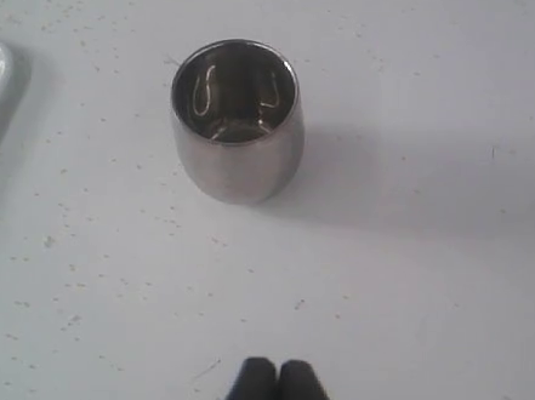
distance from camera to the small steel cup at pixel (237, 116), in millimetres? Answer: 366 millimetres
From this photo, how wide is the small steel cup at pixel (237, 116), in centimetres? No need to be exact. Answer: 7 centimetres
